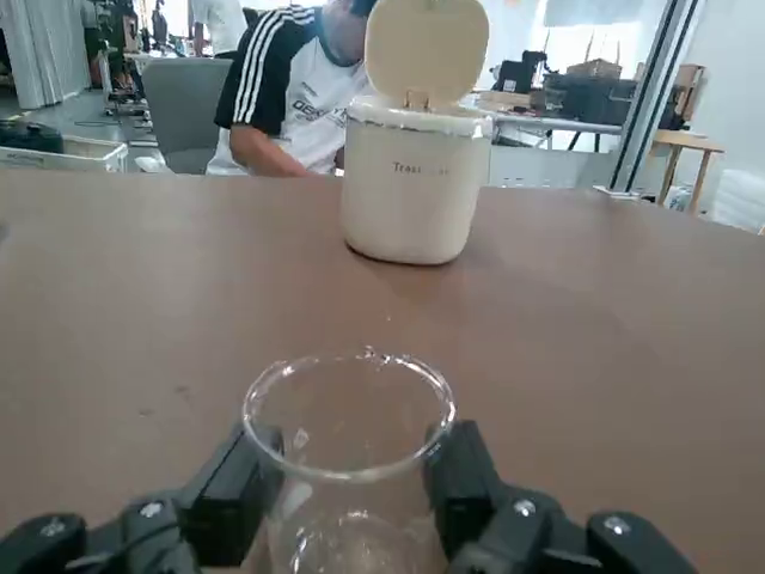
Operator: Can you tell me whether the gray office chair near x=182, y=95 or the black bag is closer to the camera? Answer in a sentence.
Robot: It's the gray office chair.
